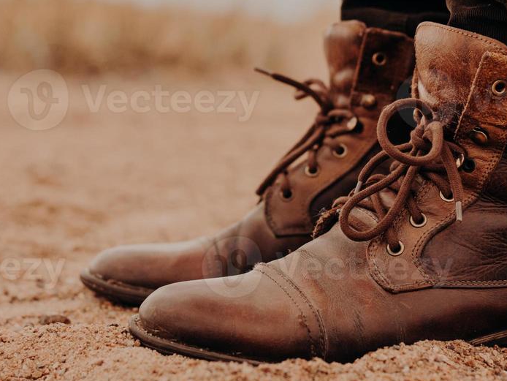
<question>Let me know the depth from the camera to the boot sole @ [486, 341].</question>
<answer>65.8 cm</answer>
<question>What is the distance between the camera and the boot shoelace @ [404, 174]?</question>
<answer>66.6 cm</answer>
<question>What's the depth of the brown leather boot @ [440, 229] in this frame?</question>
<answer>65.5 cm</answer>
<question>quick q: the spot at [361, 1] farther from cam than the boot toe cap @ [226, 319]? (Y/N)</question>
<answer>Y</answer>
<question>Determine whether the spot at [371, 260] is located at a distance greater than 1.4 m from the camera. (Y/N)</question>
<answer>N</answer>
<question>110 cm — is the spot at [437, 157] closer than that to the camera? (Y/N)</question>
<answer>Y</answer>
